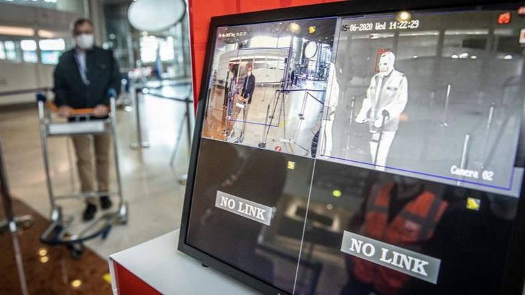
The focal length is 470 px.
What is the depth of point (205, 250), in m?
1.947
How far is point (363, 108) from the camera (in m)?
1.673
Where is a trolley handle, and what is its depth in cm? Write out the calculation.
Location: (73, 110)
Edges: (37, 100), (116, 97)
Size in the image = √((116 − 37)² + (100 − 97)²) = 79 px
True size ≈ 60.9 cm
Distance from the camera = focal length × true size ÷ size in the image = 470 × 60.9 ÷ 79 = 362.3 cm
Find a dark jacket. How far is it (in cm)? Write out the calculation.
Location: (94, 75)
Edges: (54, 93), (117, 65)
Size in the image = √((117 − 54)² + (93 − 65)²) = 69 px
True size ≈ 57.0 cm
Distance from the camera = focal length × true size ÷ size in the image = 470 × 57.0 ÷ 69 = 388.3 cm
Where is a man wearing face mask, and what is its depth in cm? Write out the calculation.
Location: (84, 93)
Edges: (82, 18), (94, 215)
Size in the image = √((94 − 82)² + (215 − 18)²) = 197 px
True size ≈ 162.7 cm
Distance from the camera = focal length × true size ÷ size in the image = 470 × 162.7 ÷ 197 = 388.2 cm
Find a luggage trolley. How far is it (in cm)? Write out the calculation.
Location: (57, 216)
Edges: (73, 109), (82, 253)
Size in the image = √((82 − 73)² + (253 − 109)²) = 144 px
True size ≈ 112.8 cm
Distance from the camera = focal length × true size ÷ size in the image = 470 × 112.8 ÷ 144 = 368.2 cm
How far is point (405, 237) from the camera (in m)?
1.622
